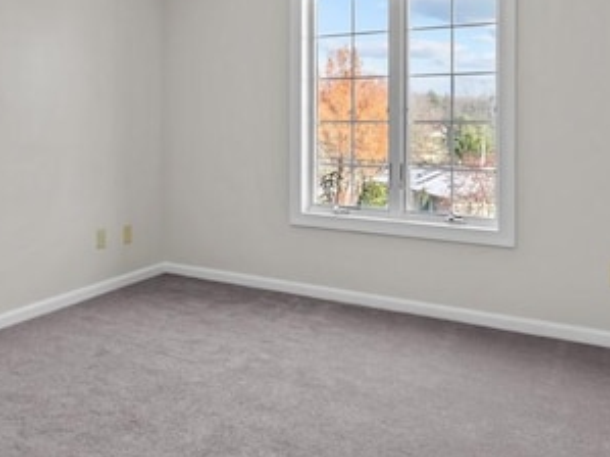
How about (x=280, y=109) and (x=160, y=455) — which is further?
(x=280, y=109)

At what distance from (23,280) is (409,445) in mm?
2401

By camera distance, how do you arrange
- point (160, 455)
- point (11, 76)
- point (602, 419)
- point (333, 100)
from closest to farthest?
point (160, 455) < point (602, 419) < point (11, 76) < point (333, 100)

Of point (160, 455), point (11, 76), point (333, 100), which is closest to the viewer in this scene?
point (160, 455)

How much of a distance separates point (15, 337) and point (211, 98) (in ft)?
7.13

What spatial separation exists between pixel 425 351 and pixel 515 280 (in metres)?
0.77

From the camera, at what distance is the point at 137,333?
3.65 m

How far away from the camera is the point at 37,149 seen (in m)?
3.77

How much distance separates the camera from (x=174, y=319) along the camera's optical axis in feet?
12.9

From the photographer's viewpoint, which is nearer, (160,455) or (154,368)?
(160,455)

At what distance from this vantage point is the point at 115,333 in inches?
143

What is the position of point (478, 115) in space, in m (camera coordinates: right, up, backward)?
(1.01, 0.69, -4.03)

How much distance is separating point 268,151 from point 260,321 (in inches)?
48.6

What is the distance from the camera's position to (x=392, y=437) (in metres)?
2.66

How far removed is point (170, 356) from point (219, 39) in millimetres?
2376

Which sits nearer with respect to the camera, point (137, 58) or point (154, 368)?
point (154, 368)

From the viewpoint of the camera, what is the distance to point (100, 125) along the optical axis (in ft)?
14.0

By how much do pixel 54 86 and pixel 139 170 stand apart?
3.37 feet

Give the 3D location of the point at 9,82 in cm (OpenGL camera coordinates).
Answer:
(-173, 84, -351)

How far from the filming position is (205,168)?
4781 mm

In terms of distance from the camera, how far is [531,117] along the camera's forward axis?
3823 millimetres

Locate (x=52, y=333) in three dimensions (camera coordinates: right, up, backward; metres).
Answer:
(-1.43, -0.59, -3.57)

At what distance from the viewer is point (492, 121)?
13.1 ft
